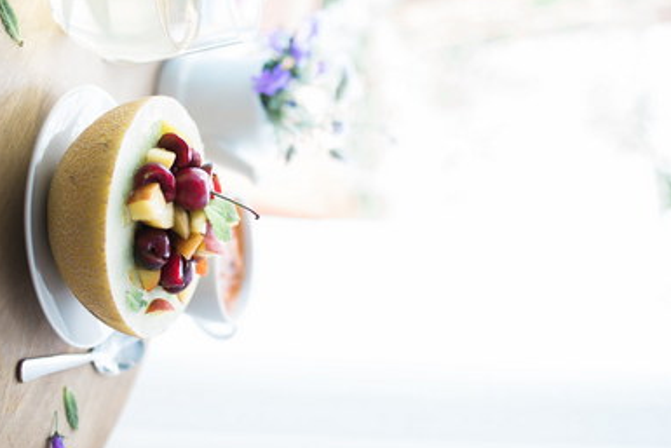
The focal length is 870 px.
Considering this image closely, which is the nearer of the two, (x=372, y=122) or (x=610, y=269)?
(x=610, y=269)

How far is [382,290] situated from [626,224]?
412 mm

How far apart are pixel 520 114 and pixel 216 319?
107 cm

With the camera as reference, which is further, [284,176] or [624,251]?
[284,176]

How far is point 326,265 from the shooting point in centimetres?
129

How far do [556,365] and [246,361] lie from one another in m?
0.40

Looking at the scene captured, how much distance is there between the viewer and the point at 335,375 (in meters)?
1.16

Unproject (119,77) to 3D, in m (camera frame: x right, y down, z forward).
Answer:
(-0.25, -0.17, 1.00)

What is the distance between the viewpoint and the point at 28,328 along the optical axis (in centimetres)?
78

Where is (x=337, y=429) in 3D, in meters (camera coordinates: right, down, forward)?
(0.00, 0.26, 1.14)

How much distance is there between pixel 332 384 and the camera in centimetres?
116

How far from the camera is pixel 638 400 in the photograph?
112 cm

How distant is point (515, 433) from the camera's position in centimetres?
112

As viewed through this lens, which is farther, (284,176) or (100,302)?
(284,176)

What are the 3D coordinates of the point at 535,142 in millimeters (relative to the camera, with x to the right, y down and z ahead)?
(420, -173, 1853)

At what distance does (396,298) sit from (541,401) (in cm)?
24

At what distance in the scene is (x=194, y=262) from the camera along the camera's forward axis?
2.75 feet

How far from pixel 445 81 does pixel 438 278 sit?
0.99 meters

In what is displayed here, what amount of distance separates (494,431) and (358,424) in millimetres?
171

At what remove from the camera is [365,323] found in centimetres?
122

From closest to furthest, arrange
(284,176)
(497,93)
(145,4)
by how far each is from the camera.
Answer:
(145,4), (284,176), (497,93)

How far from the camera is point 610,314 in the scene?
3.95 feet

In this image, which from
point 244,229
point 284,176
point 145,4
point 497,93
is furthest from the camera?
point 497,93
